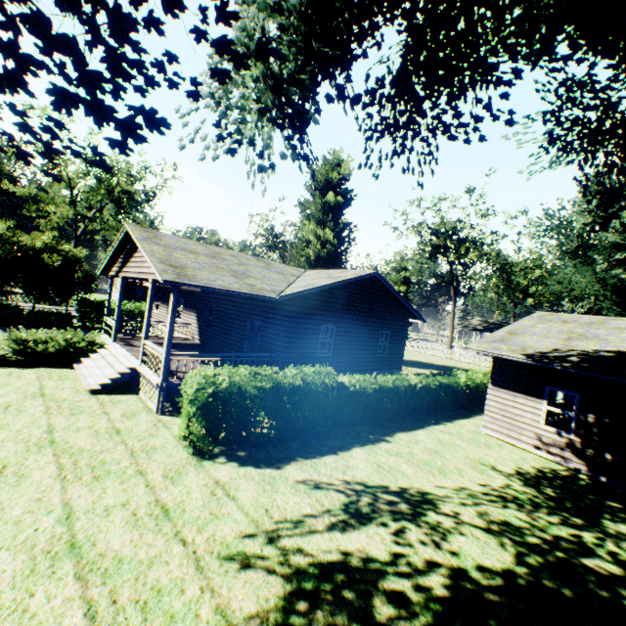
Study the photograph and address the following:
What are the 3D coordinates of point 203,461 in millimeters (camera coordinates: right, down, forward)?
(-2804, 3810, 8047)

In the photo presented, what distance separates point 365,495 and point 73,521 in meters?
5.89

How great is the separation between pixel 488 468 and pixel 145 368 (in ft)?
41.2

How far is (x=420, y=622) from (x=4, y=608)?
5.52 metres

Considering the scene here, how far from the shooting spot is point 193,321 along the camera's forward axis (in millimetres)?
21094

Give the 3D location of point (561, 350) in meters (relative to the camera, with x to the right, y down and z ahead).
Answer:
(9.27, 1.40, 11.66)

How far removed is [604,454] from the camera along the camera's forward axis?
407 inches

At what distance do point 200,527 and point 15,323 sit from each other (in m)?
26.6

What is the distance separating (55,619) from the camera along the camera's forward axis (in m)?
3.89

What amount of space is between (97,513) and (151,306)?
7.97 m

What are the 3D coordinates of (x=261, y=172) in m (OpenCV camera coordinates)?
(-1.08, -2.95, 6.58)

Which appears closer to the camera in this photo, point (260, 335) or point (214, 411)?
point (214, 411)

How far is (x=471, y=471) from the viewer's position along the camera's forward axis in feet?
31.8

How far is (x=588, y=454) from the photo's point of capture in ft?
35.0

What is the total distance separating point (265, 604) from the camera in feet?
14.7

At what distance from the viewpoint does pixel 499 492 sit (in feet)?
28.4

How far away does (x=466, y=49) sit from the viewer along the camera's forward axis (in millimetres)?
6305

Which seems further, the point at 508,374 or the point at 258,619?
the point at 508,374

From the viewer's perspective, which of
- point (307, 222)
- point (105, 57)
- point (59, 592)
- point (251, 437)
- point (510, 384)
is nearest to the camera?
point (105, 57)

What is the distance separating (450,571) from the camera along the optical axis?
5586 mm

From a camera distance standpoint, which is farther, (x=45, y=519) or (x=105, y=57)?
(x=45, y=519)

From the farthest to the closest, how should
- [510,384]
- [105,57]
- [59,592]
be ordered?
[510,384], [59,592], [105,57]

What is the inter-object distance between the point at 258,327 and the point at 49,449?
1007 inches
